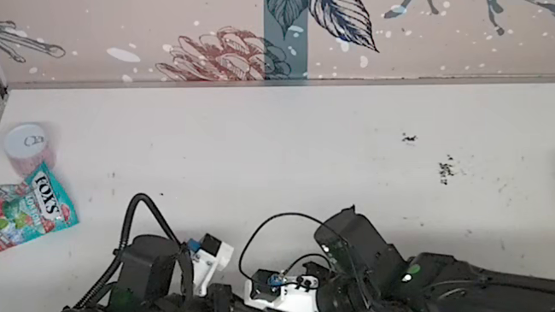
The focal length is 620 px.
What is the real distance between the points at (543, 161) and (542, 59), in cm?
23.4
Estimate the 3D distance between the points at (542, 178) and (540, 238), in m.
0.127
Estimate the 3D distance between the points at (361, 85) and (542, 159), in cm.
36.7
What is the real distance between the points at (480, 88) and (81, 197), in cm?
80.0
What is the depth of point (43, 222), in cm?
100.6
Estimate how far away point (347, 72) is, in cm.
126.0
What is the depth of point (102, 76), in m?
1.268
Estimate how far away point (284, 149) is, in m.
1.132
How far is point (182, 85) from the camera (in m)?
1.270
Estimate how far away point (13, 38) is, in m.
1.192
